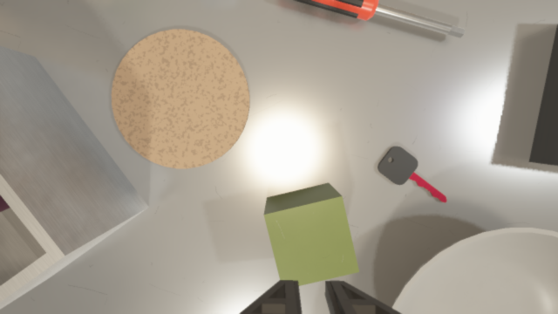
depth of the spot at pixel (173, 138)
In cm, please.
21.5 cm

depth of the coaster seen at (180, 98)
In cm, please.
21.2 cm

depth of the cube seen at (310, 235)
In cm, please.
17.7 cm

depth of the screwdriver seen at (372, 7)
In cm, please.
19.5 cm

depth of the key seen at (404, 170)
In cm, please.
21.8 cm

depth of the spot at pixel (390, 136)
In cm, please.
21.9 cm

